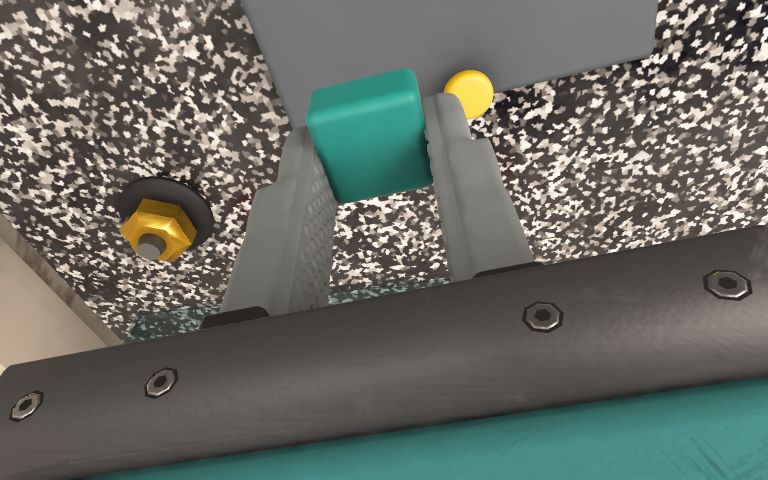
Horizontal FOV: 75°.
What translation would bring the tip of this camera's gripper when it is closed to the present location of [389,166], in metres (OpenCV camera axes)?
(0.003, 0.010, -0.015)

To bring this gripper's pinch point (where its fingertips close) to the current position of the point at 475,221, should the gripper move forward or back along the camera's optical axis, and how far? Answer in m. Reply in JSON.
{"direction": "back", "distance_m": 0.055}

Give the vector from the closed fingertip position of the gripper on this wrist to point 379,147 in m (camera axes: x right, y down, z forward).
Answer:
(0.001, 0.006, -0.019)

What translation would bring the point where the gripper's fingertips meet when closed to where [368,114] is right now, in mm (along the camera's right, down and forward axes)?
(-2, -1, -25)

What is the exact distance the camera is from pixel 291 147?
13.6 centimetres

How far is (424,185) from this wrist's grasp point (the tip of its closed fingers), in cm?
2.2

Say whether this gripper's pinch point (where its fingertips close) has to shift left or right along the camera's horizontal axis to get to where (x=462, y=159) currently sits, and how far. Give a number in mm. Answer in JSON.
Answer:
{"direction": "right", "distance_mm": 19}

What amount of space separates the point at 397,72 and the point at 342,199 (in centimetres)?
3.8

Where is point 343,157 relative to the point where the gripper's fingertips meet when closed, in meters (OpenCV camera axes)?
(-0.009, 0.008, -0.017)

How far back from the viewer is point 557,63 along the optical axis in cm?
28.9

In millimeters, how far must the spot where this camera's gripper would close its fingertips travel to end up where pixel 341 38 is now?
153

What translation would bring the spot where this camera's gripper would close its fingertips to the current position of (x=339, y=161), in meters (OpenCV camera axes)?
(-0.010, 0.009, -0.016)

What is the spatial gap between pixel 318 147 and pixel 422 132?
0.091 ft

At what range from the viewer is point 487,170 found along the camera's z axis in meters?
0.106

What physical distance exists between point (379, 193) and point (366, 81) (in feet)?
0.100

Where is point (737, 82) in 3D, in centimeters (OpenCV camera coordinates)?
(23.6, -10.5, 33.2)

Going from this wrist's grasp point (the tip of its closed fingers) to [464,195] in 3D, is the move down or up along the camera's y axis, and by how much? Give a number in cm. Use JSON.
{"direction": "down", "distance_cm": 2.1}

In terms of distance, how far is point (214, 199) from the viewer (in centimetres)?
38.4

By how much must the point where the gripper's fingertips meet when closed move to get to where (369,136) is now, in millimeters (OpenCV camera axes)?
(-2, 3, -21)

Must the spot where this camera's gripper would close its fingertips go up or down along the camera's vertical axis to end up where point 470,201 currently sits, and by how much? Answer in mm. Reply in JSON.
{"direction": "down", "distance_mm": 23}
